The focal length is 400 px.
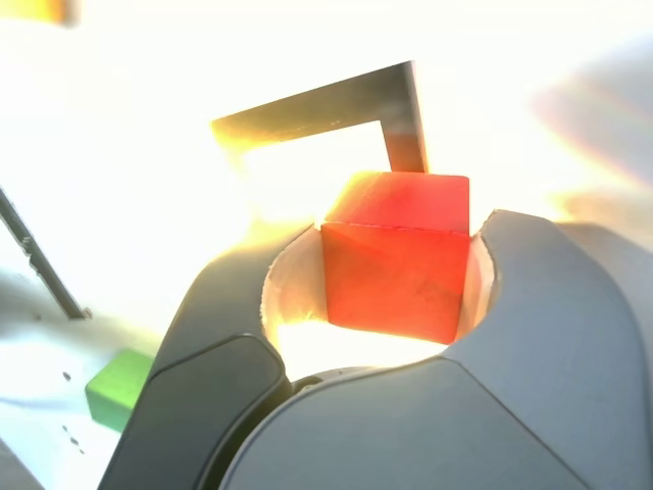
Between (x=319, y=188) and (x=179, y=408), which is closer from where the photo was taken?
(x=179, y=408)

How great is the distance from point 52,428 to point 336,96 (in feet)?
1.542

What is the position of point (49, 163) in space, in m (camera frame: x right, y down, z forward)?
(-0.161, -0.048, 0.232)

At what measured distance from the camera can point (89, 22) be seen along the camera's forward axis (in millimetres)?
180

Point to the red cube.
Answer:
[398,256]

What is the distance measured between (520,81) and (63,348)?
0.374m

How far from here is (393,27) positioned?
14.1 centimetres

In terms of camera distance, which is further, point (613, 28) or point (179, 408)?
point (613, 28)

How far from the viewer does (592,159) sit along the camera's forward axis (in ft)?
0.461

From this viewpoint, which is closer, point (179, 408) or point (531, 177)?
point (179, 408)

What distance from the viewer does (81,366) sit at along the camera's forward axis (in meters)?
0.336

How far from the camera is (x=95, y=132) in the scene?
8.23 inches

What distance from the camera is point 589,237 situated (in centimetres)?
15.2

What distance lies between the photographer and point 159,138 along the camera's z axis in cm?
19.7

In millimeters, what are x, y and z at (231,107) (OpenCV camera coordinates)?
(-41, -62, 177)

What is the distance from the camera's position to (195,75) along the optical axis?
0.175 m

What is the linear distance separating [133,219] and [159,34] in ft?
0.344
